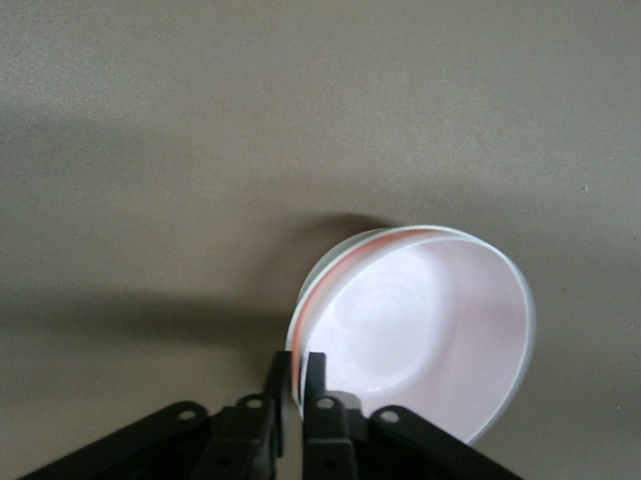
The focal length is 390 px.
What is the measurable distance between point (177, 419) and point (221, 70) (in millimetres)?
147

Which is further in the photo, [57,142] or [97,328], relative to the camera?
[97,328]

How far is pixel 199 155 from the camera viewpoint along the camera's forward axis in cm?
18.5

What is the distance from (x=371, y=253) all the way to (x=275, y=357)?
0.062 metres

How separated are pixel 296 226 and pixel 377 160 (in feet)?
0.178

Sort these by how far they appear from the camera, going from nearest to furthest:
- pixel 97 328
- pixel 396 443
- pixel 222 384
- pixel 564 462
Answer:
pixel 396 443 → pixel 97 328 → pixel 222 384 → pixel 564 462

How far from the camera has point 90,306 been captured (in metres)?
0.191

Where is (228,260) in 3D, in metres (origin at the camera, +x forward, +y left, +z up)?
(0.200, 0.049, -0.008)

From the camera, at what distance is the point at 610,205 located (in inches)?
9.44

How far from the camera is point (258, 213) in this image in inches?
7.77

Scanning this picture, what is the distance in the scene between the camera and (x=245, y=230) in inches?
7.80

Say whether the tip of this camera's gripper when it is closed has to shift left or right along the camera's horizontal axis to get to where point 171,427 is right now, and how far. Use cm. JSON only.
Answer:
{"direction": "left", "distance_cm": 3.1}

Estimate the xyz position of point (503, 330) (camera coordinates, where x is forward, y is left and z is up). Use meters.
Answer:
(0.195, -0.091, -0.044)

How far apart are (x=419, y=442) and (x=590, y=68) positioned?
22.6cm

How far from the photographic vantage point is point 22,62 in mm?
162

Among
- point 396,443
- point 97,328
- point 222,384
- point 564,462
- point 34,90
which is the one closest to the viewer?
point 396,443

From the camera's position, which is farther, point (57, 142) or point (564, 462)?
point (564, 462)

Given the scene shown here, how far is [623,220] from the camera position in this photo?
244 millimetres

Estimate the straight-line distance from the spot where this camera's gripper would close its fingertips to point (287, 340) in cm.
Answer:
2.2

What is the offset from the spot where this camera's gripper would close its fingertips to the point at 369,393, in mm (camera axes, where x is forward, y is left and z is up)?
(47, -35, -19)

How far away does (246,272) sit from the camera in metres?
0.204

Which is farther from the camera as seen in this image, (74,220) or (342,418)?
(74,220)

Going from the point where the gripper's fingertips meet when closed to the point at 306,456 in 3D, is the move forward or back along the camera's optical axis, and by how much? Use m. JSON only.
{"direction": "back", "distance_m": 0.076}

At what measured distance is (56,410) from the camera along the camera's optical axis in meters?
0.200

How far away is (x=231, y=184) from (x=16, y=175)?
0.308 ft

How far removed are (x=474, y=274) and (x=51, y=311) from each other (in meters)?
0.211

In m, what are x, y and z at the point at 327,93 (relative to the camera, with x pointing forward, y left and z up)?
(0.190, -0.002, 0.074)
